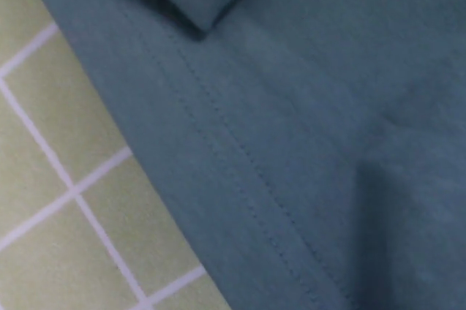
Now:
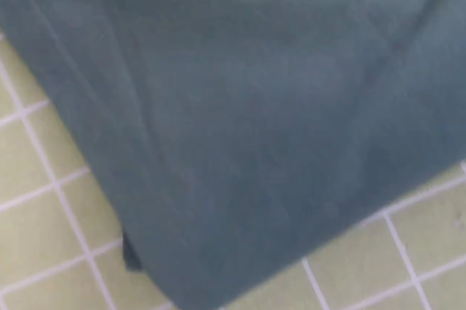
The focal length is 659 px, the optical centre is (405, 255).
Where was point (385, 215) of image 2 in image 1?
out of view
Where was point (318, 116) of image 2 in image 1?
out of view
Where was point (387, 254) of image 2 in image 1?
out of view
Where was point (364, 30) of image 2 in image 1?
out of view
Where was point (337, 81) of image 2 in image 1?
out of view
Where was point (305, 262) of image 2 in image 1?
out of view
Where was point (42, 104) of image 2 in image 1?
out of view
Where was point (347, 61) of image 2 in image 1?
out of view
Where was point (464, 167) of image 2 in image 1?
out of view
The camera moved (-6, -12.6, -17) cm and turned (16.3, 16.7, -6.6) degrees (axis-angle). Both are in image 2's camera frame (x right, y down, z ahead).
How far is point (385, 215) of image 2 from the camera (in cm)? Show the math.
In image 1: out of view, so can't triangulate
Estimated depth ~ 33.6 cm
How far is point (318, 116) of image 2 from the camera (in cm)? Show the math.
In image 1: out of view, so can't triangulate
Estimated depth ~ 33.4 cm
